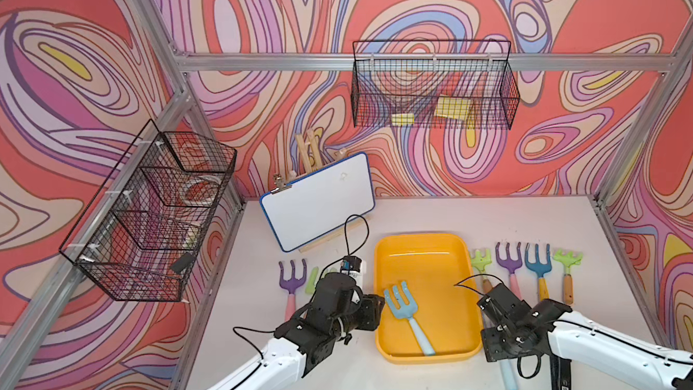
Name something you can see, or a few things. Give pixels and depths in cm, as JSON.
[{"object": "blue framed whiteboard", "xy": [305, 209], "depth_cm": 93.3}, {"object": "wooden easel stand", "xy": [308, 155], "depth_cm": 92.8}]
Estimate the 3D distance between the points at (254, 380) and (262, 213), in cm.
50.6
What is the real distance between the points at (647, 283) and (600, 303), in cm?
17.9
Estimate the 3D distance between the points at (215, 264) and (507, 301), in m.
0.862
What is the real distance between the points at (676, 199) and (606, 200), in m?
0.326
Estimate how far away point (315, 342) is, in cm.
59.5
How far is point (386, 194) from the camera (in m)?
1.254
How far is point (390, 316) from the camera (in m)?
0.957
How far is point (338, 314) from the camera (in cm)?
65.7
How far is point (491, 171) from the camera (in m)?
1.200
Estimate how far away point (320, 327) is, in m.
0.644
